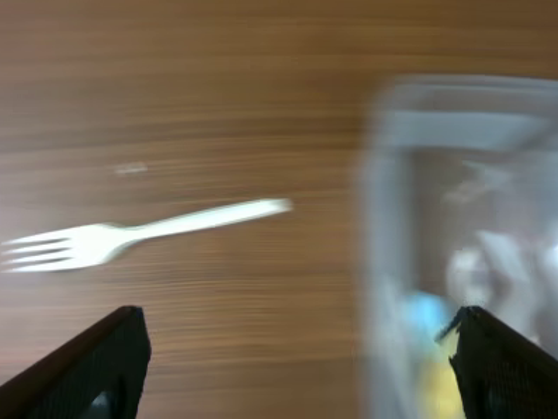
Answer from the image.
How far in the gripper's pointing direction does the white fork at (x=137, y=236) lie beyond the fingertips, in cm?
Answer:
Around 18.1 cm
How far left or right should I steer the arm to line up with the white fork at (x=137, y=236), in cm?
Answer:
11.3 cm to the left
